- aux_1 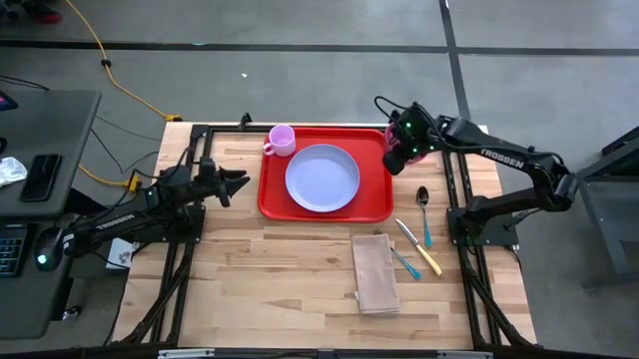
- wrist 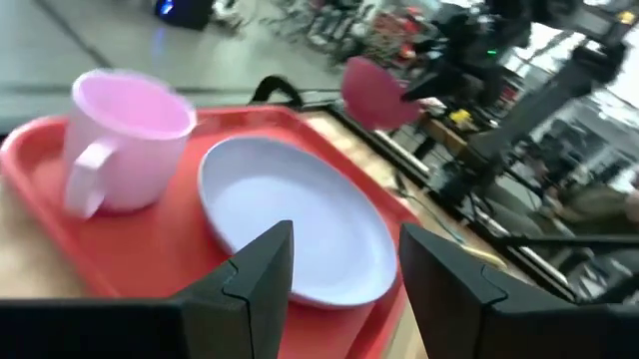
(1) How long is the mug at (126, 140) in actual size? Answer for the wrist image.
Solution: 4.8 inches
